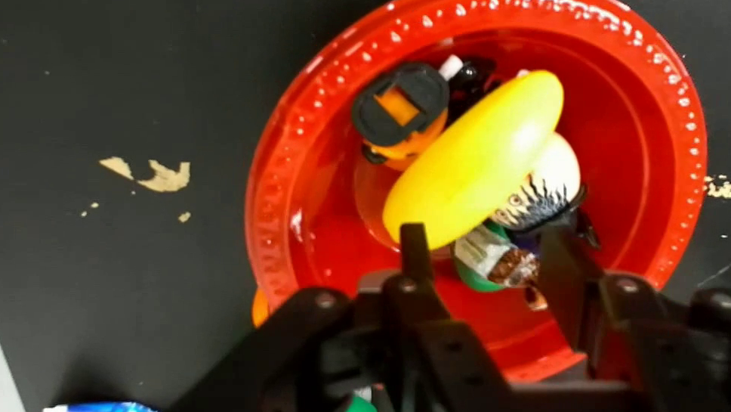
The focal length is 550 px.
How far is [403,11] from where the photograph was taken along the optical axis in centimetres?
16.6

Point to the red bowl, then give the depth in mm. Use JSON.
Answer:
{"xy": [679, 122], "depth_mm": 190}

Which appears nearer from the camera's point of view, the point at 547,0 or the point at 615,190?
the point at 547,0

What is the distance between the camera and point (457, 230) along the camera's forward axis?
0.615 feet

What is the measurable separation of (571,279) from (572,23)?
84mm

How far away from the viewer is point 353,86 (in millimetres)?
172

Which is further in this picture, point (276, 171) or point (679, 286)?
point (679, 286)

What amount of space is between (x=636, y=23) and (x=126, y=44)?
192mm

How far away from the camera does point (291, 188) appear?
0.601 feet

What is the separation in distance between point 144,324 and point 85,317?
32 millimetres

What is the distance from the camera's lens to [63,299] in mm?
309

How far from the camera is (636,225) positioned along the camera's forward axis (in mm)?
218

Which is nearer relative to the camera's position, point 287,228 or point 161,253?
point 287,228

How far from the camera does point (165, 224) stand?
0.279 metres

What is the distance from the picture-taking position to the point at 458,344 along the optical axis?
97 mm

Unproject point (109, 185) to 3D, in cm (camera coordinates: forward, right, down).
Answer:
(26.7, -12.1, -1.0)

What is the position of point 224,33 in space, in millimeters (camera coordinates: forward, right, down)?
(226, -57, -70)

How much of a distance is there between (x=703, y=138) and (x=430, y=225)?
0.105 metres
